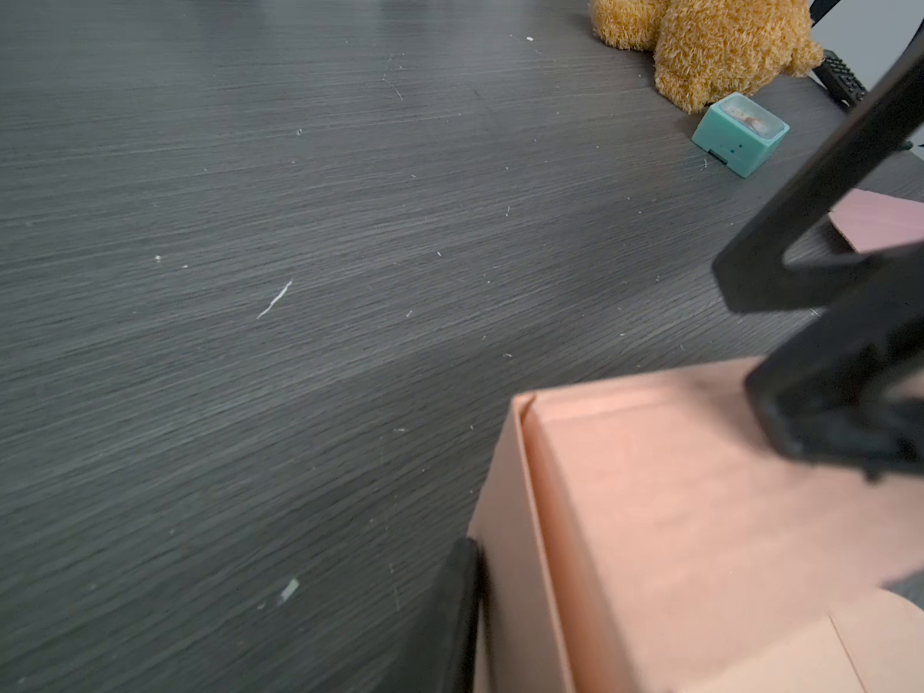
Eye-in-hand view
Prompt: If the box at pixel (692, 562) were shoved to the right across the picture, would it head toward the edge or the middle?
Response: the edge

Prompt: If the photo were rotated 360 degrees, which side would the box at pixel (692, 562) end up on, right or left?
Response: right

